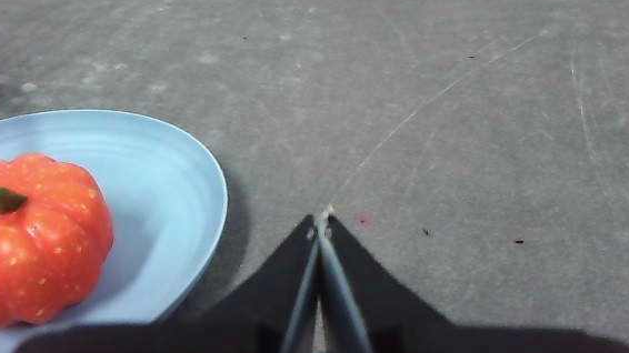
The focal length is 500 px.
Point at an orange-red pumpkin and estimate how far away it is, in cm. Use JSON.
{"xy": [26, 240], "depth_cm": 20.1}
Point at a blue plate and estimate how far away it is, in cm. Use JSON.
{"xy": [168, 188], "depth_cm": 30.5}
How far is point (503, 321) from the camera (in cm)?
24.4
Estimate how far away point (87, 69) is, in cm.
43.3
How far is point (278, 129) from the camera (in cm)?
37.1
